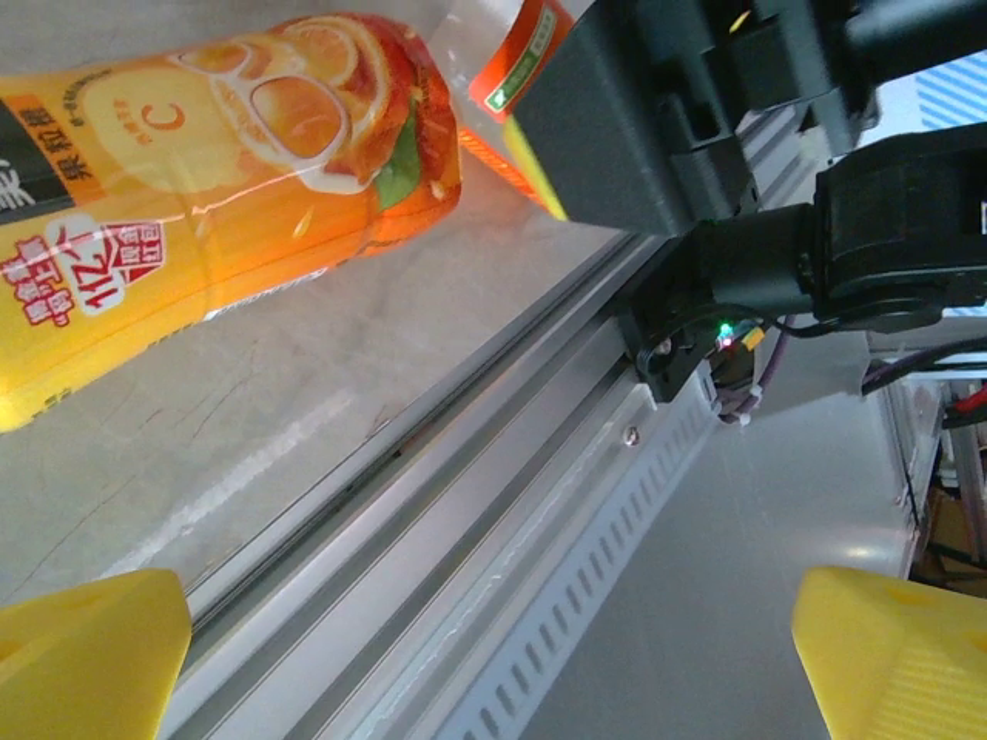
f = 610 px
Relative to the orange juice bottle at (201, 170), the gripper is on the right.
To reach the orange juice bottle at (201, 170), the metal rail at (509, 463) would have to move horizontally in the image, toward the left.
the on-screen vertical direction for getting the orange juice bottle at (201, 170) to the metal rail at (509, 463) is down
